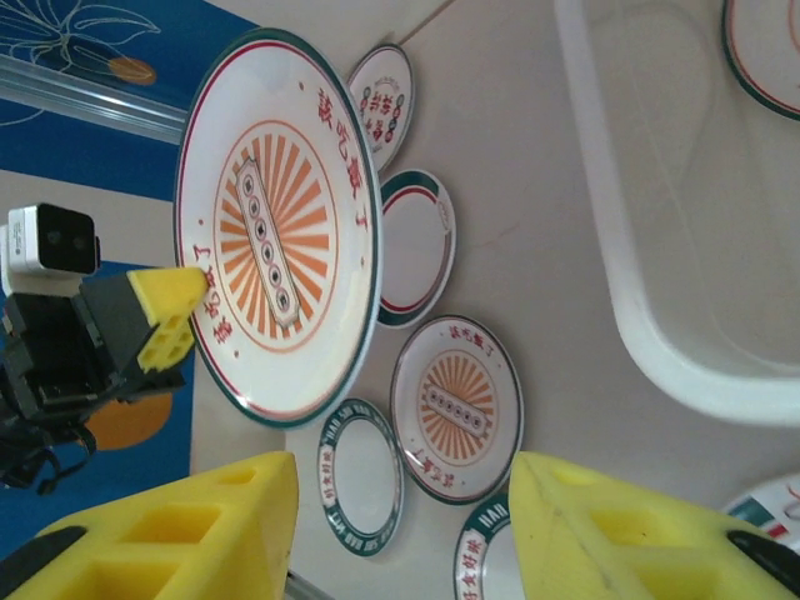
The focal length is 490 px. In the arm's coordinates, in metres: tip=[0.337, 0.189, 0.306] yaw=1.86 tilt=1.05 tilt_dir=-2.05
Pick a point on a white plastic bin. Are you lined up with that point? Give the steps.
White plastic bin: at (693, 168)
Where the gripper would land, going straight down: right of the image
Error right in the image ≈ -0.045 m
Error up in the image ≈ 0.165 m
Image right, in the arm's axes = (cos(yaw), sin(yaw)) = (cos(1.86), sin(1.86)) = (-0.285, 0.958)
Image up, in the arm's axes = (-sin(yaw), cos(yaw)) = (-0.958, -0.285)
Move = error right × image right + error up × image up = -0.045 × (-0.285, 0.958) + 0.165 × (-0.958, -0.285) = (-0.145, -0.090) m
New position = tip + move = (0.337, 0.189) + (-0.145, -0.090) = (0.192, 0.099) m
Length of the move = √((-0.145)² + (-0.090)²) = 0.171 m
Lined up (within 0.02 m)? 0.171 ≥ 0.02, so no
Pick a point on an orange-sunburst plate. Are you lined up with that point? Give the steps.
Orange-sunburst plate: at (456, 394)
Where the gripper would land, going straight down: right of the image
Error right in the image ≈ -0.274 m
Error up in the image ≈ 0.011 m
Image right, in the arm's axes = (cos(yaw), sin(yaw)) = (cos(1.86), sin(1.86)) = (-0.285, 0.958)
Image up, in the arm's axes = (-sin(yaw), cos(yaw)) = (-0.958, -0.285)
Move = error right × image right + error up × image up = -0.274 × (-0.285, 0.958) + 0.011 × (-0.958, -0.285) = (0.068, -0.266) m
New position = tip + move = (0.337, 0.189) + (0.068, -0.266) = (0.405, -0.077) m
Length of the move = √(0.068² + (-0.266)²) = 0.275 m
Lined up (within 0.02 m)? 0.275 ≥ 0.02, so no
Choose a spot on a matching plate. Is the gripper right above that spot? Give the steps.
Matching plate: at (279, 218)
Where the gripper would land, going straight down: right of the image
Error right in the image ≈ -0.132 m
Error up in the image ≈ 0.094 m
Image right, in the arm's axes = (cos(yaw), sin(yaw)) = (cos(1.86), sin(1.86)) = (-0.285, 0.958)
Image up, in the arm's axes = (-sin(yaw), cos(yaw)) = (-0.958, -0.285)
Move = error right × image right + error up × image up = -0.132 × (-0.285, 0.958) + 0.094 × (-0.958, -0.285) = (-0.052, -0.153) m
New position = tip + move = (0.337, 0.189) + (-0.052, -0.153) = (0.285, 0.036) m
Length of the move = √((-0.052)² + (-0.153)²) = 0.162 m
Lined up (within 0.02 m)? 0.162 ≥ 0.02, so no
